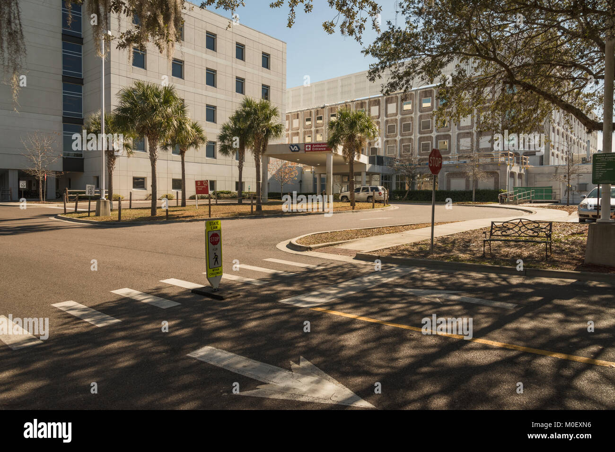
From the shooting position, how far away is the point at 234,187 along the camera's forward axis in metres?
51.9

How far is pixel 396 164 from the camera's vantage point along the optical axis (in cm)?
5647

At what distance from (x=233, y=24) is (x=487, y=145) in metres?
39.2

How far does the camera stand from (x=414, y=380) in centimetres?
398

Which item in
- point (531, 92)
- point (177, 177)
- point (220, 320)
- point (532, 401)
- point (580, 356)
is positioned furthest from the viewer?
point (177, 177)

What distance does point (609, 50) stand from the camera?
959 centimetres

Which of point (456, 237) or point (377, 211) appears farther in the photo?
point (377, 211)

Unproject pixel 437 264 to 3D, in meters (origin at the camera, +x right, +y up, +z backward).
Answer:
(3.31, -0.97, -10.40)

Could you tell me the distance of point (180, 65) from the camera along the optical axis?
147 feet

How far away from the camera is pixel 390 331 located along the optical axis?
5422 mm

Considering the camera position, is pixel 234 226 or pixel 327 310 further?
pixel 234 226

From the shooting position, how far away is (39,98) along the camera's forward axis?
41.9 metres

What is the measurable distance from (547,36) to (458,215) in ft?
42.9

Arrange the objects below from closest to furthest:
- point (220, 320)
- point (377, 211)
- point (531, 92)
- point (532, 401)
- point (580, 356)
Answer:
point (532, 401), point (580, 356), point (220, 320), point (531, 92), point (377, 211)

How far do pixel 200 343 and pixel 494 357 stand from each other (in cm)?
340

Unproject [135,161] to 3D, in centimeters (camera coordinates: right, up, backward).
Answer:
(-1753, 661, -4172)

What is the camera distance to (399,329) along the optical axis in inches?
218

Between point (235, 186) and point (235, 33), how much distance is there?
18480 mm

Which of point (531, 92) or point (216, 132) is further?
point (216, 132)

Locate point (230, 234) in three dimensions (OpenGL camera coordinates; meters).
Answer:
(-3.12, -0.33, -16.59)

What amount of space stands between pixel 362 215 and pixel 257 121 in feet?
32.7

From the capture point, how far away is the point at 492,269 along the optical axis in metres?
9.65
